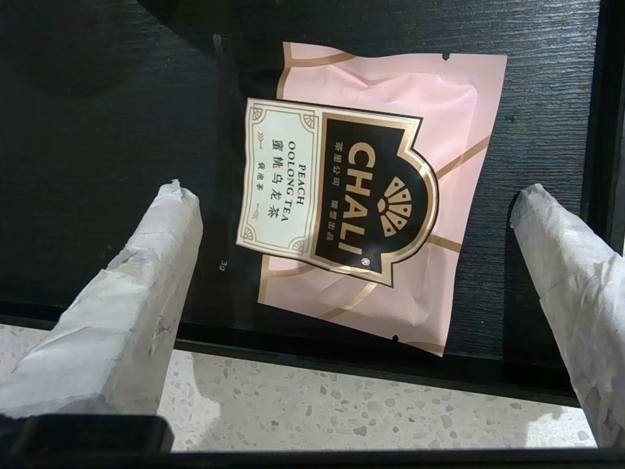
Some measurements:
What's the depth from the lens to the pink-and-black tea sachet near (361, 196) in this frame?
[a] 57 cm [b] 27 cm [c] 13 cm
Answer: [c]
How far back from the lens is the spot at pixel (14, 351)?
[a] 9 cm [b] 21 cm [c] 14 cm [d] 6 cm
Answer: [b]
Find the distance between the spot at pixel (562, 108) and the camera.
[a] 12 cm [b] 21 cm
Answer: [a]
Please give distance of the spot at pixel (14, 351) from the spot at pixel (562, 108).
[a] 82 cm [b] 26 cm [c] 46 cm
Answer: [b]
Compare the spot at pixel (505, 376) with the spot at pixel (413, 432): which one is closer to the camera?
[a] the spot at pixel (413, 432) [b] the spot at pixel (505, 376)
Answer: [b]
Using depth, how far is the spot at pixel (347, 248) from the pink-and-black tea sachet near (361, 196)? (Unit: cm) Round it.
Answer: 2 cm
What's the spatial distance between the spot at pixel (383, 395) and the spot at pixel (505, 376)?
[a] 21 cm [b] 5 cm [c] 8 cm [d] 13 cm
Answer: [b]
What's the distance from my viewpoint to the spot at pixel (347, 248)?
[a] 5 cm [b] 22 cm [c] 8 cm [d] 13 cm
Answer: [d]
